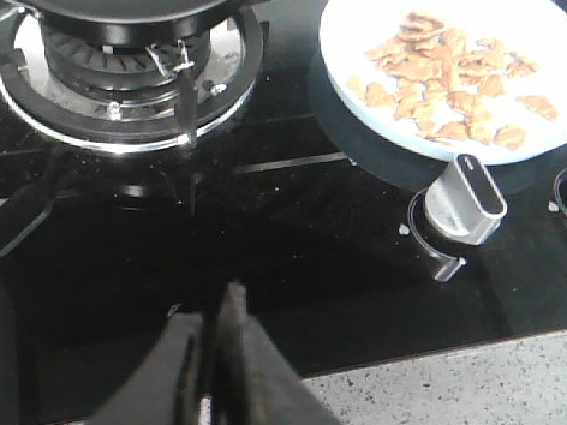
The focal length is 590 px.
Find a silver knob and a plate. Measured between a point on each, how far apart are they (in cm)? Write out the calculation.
Silver knob: at (464, 203), depth ≈ 30.9 cm
Plate: at (479, 1), depth ≈ 43.4 cm
Offset across the image ≈ 16.4 cm
Depth offset = 43.4 - 30.9 = 12.5 cm
Distance = √(offset across the image² + depth offset²) = √(16.4² + 12.5²) = 20.6 cm
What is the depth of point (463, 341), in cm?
30.3
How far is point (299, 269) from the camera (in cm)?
32.2
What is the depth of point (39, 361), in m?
0.288
